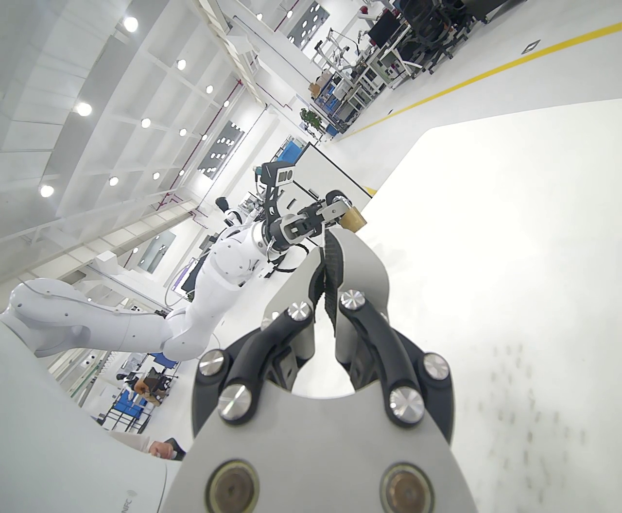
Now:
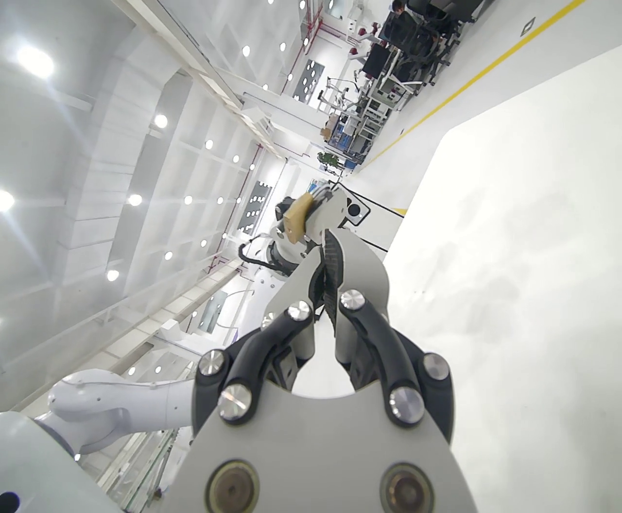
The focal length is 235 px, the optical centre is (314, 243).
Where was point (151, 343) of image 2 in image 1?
[83, 273]
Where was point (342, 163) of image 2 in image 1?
[324, 127]
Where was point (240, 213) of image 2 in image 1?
[203, 153]
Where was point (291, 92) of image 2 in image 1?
[287, 31]
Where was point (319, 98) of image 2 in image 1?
[316, 48]
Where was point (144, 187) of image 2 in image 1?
[96, 96]
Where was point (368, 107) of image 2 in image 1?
[364, 75]
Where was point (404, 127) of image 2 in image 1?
[393, 107]
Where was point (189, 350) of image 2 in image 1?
[125, 286]
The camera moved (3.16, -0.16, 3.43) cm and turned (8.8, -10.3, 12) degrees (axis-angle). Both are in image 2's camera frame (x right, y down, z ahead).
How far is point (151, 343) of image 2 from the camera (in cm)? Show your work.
Match in image 1: (83, 273)
Lens distortion: too large to triangulate
Depth ~ 442.1 cm
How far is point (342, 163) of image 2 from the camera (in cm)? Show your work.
Match in image 1: (324, 127)
Lens distortion: small
Corrected for the turn = (324, 127) rotated by (-8.8, 10.3, -12) degrees = (345, 164)
Parallax in x = 345 - 342 = 3 px, too small to triangulate
Depth ~ 592.0 cm
